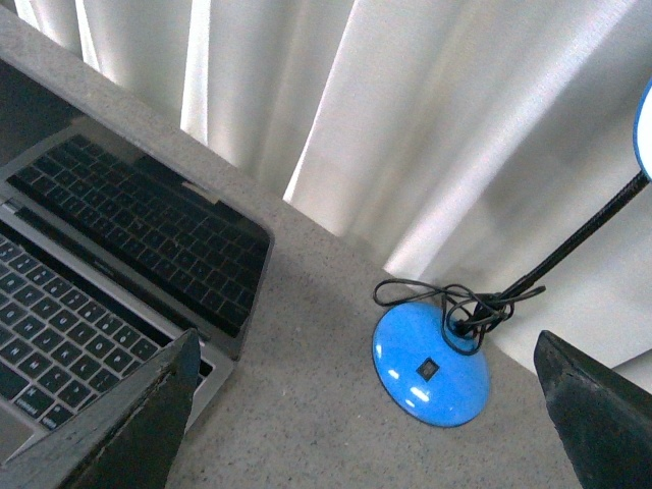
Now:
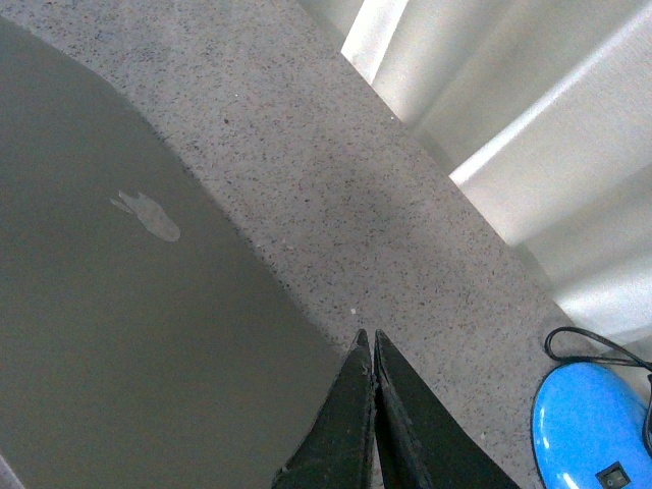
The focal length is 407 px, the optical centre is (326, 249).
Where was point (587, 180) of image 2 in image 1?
[357, 174]
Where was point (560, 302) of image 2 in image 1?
[386, 266]
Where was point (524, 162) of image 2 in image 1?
[318, 173]
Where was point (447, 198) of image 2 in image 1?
[281, 213]
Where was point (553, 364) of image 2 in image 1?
[384, 309]
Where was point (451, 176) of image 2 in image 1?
[284, 198]
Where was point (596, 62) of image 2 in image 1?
[325, 100]
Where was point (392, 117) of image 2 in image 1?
[228, 166]
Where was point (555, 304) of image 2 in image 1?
[382, 269]
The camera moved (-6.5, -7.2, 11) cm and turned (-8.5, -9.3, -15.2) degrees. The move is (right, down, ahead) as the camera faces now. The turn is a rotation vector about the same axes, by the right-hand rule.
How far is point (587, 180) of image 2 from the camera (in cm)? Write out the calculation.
Match in image 1: (357, 174)
Lens distortion: small
With the camera's turn undone = (357, 174) rotated by (8.5, 9.3, 15.2) degrees = (455, 127)
Parallax in x = 455 - 587 = -132 px
Pixels from centre = 455 - 326 = 129 px
Depth = (focal length * move right - pixels from centre * move ahead) / parallax = (407 * (-6.5) - 129 * 11) / (-132) = (-2645.5 - 1419) / (-132) = -4064.5 / (-132) = 30.8 cm
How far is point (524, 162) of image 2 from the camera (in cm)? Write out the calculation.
Match in image 1: (318, 173)
Lens distortion: small
With the camera's turn undone = (318, 173) rotated by (8.5, 9.3, 15.2) degrees = (415, 117)
Parallax in x = 415 - 524 = -109 px
Pixels from centre = 415 - 326 = 89 px
Depth = (focal length * move right - pixels from centre * move ahead) / parallax = (407 * (-6.5) - 89 * 11) / (-109) = (-2645.5 - 979) / (-109) = -3624.5 / (-109) = 33.3 cm
